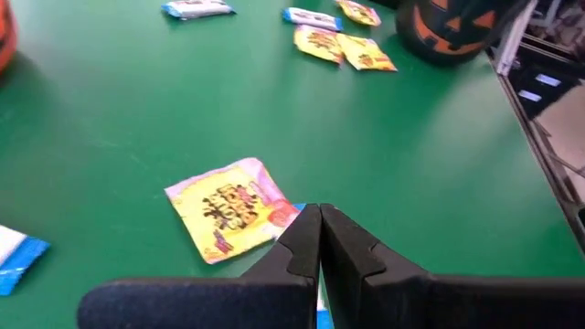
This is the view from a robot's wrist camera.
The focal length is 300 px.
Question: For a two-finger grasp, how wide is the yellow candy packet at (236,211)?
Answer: Approximately 7.6 cm.

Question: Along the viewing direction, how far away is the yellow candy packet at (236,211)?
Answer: Somewhere near 22.3 cm.

